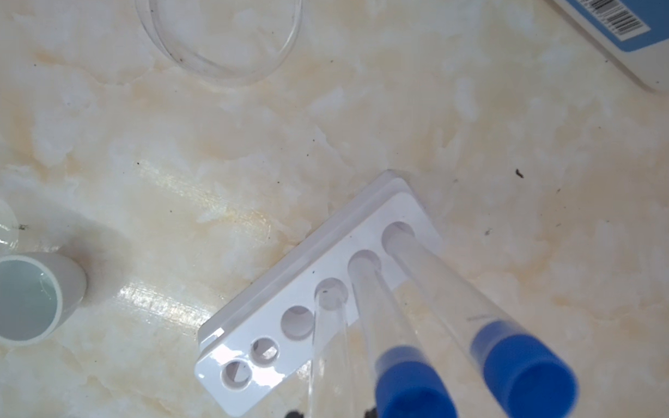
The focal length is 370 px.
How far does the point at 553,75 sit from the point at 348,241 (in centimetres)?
17.2

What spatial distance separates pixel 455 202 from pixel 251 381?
158 mm

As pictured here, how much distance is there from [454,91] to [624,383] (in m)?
0.228

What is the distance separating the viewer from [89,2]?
0.212 meters

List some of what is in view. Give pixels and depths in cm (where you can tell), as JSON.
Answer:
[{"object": "white six-hole rack", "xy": [262, 366], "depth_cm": 18.4}, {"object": "clear test tube", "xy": [330, 343]}]

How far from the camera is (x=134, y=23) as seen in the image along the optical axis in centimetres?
21.5

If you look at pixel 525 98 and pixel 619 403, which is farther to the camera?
pixel 619 403

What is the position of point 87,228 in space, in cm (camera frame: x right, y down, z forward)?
(-15.0, 1.2, 22.0)

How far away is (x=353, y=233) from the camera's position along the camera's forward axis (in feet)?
0.606

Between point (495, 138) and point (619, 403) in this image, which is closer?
point (495, 138)

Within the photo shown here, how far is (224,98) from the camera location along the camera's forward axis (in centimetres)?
22.2

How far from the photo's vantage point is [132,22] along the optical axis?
0.215 meters

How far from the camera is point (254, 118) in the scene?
0.737ft

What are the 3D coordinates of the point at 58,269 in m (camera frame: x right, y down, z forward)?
(-0.146, 0.030, 0.191)

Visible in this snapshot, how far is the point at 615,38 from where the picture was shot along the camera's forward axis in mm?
220

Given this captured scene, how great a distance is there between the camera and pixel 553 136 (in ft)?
0.793

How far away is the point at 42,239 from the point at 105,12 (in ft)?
0.430
